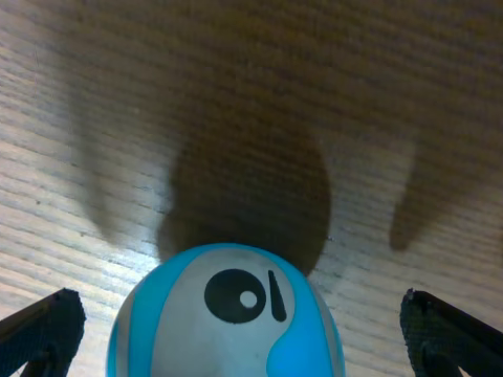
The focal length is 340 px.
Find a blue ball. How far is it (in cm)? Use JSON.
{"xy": [225, 315], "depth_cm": 7.4}
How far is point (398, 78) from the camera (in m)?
0.086
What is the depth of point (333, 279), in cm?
11.4
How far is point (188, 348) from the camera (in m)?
0.070
